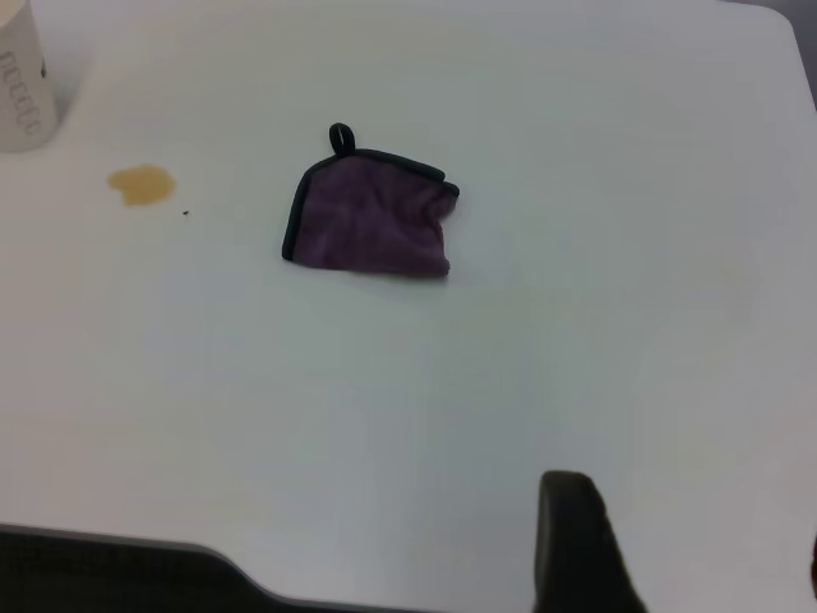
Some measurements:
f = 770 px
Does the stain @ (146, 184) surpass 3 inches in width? nope
